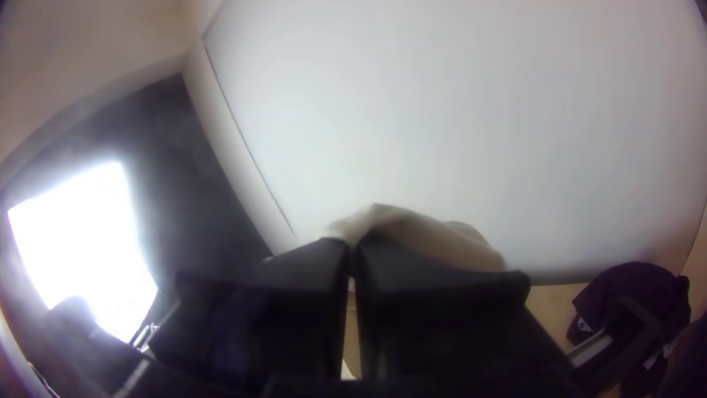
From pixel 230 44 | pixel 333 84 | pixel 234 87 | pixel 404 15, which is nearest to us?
pixel 404 15

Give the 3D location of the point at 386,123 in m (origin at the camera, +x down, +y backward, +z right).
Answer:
(-0.128, -0.700, 0.090)

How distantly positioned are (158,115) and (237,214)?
0.95 metres

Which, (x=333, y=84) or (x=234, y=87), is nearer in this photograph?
(x=333, y=84)

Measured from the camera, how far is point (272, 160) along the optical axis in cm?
117.0

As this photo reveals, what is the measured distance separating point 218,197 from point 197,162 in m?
0.30

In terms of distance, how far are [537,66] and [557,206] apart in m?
0.35

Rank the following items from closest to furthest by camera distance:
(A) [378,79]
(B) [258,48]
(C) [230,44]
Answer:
(A) [378,79] → (B) [258,48] → (C) [230,44]

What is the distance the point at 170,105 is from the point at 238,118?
0.76m

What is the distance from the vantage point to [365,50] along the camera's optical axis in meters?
0.62

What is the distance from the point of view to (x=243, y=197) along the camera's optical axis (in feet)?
5.50

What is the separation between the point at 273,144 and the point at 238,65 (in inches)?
16.16

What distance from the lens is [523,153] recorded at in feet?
1.63

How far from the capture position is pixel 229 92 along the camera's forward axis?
45.25 inches

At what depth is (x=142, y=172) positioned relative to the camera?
48.77 inches

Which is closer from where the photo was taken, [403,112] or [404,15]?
[404,15]

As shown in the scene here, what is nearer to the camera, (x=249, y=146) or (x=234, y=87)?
(x=234, y=87)

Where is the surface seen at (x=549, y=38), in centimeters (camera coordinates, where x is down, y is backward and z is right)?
(-26.4, -34.5, 39.5)

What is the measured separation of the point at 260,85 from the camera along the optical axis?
96.8 cm

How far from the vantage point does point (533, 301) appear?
1.463 ft

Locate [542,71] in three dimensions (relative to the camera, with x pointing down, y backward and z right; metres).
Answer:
(-0.203, -0.390, 0.393)

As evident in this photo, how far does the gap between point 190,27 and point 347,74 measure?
1.24 meters

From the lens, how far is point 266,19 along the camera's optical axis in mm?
773
